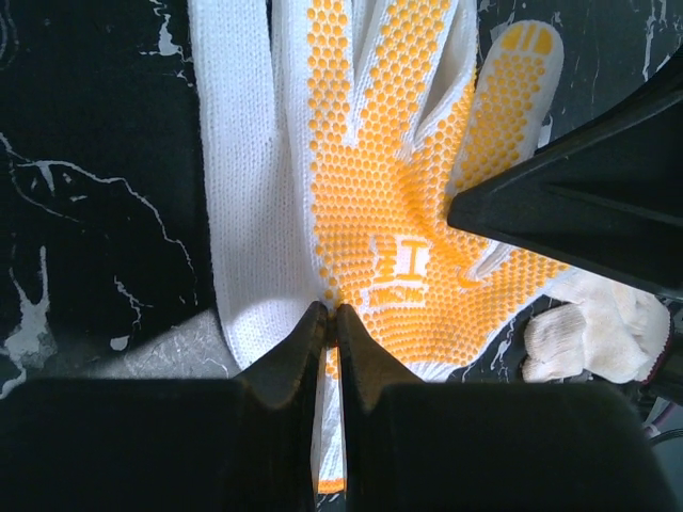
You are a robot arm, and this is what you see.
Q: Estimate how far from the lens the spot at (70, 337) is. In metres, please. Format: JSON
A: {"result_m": 0.133}
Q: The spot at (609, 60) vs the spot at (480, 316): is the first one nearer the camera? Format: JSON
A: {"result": false}
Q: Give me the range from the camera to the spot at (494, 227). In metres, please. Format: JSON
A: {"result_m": 0.159}
